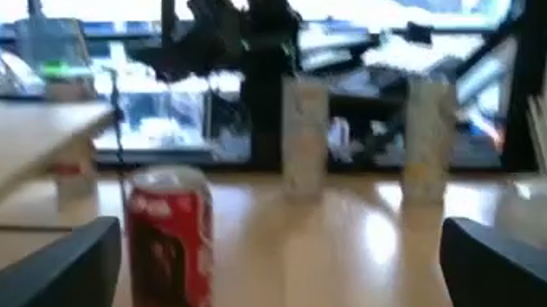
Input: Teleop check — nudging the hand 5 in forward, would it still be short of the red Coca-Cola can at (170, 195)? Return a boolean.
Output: True
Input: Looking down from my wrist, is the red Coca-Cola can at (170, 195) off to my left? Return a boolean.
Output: True
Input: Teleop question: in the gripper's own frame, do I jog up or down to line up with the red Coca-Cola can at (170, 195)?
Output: Down
